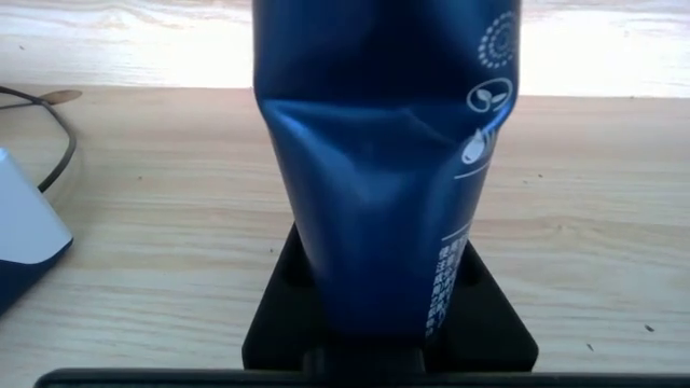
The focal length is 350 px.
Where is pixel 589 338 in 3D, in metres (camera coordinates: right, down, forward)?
(0.119, 0.071, 0.170)

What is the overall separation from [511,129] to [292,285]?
0.331 metres

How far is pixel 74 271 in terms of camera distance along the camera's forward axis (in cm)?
21.1

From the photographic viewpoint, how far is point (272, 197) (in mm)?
270

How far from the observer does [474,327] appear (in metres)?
0.070

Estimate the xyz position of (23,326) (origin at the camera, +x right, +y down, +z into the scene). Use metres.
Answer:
(-0.165, 0.069, 0.180)

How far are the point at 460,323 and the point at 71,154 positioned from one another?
375mm

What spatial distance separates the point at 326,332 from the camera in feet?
0.231

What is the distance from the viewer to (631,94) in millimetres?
363

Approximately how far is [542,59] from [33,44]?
572 millimetres

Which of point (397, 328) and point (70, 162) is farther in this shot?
point (70, 162)

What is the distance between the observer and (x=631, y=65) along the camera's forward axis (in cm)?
34.6

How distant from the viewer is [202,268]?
0.692ft

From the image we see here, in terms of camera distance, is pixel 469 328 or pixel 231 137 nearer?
pixel 469 328

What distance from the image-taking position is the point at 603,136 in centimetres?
32.3

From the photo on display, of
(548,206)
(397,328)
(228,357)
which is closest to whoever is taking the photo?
(397,328)

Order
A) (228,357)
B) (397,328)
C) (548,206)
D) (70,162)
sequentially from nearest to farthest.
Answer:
(397,328), (228,357), (548,206), (70,162)

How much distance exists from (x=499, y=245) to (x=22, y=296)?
0.281 m

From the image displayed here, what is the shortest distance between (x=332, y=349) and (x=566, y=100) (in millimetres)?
399

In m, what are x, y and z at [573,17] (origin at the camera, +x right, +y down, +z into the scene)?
(0.210, -0.161, 0.323)

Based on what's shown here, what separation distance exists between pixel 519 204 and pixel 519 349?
21.5cm

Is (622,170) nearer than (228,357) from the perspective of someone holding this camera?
No

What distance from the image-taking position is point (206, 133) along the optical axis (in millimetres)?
354
